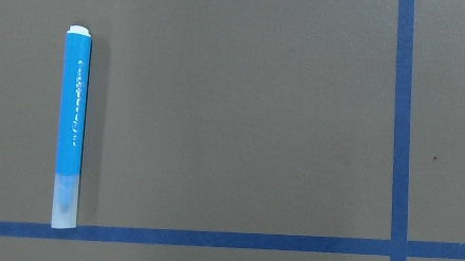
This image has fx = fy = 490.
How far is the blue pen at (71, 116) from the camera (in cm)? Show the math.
Actual size: about 13.4 cm
Endpoints: (62, 227), (80, 25)
Size in the image = sqrt((80 - 62)^2 + (227 - 25)^2) = 203 px
Depth = focal length * actual size / size in the image = 490 * 13.4 / 203 = 32.3 cm
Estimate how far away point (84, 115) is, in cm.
32.7
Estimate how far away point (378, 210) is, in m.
0.310
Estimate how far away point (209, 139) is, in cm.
32.3
